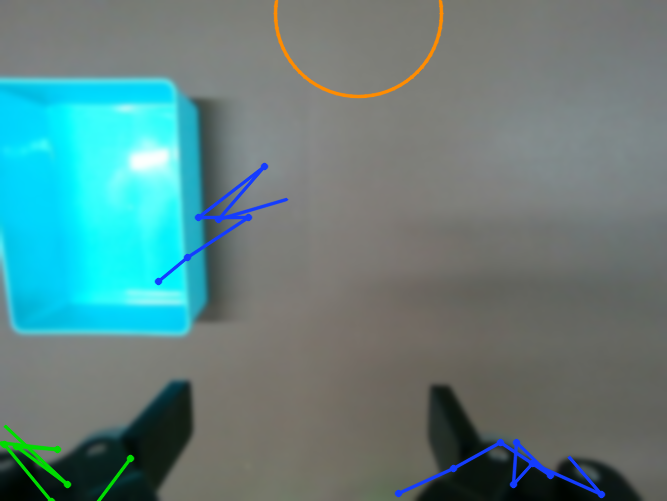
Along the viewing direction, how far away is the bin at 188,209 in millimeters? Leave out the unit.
537

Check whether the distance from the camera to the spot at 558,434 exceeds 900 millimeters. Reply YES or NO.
NO

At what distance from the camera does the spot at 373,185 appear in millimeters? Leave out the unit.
594

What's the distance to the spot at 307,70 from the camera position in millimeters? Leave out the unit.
567

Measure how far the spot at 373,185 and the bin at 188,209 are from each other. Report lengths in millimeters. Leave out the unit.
262

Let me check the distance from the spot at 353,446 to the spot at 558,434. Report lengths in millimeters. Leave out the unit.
338

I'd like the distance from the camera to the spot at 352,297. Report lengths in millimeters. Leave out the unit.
624

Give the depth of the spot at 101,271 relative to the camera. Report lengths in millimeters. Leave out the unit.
624

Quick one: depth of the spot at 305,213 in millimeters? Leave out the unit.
602

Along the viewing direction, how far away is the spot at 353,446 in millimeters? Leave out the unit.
669

